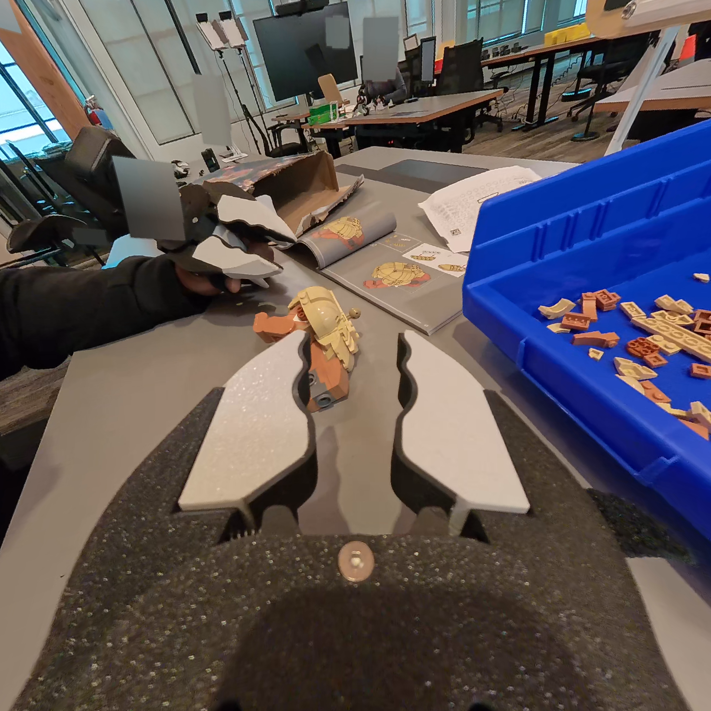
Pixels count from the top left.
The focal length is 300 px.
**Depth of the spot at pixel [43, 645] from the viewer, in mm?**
About 151 mm

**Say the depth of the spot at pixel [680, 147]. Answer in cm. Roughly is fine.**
About 19 cm

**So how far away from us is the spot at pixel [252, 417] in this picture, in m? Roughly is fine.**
About 0.08 m

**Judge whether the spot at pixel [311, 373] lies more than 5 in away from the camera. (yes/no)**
Yes

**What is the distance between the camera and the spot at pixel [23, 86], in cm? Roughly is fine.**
About 394 cm

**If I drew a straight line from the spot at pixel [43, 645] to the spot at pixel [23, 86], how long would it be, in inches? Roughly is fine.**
About 267 in

